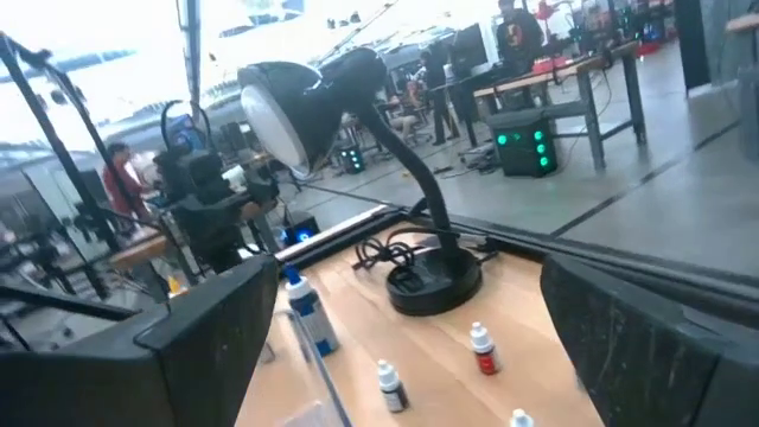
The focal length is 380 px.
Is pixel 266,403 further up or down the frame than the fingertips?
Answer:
down
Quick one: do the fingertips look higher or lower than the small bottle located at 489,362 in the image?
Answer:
higher
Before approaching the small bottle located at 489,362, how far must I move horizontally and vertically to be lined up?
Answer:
87 mm to the right / 187 mm down
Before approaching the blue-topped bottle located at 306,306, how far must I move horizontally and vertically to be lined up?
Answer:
96 mm to the left / 200 mm down
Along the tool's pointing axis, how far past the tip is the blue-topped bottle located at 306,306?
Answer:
~282 mm
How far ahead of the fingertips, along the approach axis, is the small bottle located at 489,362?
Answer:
~176 mm
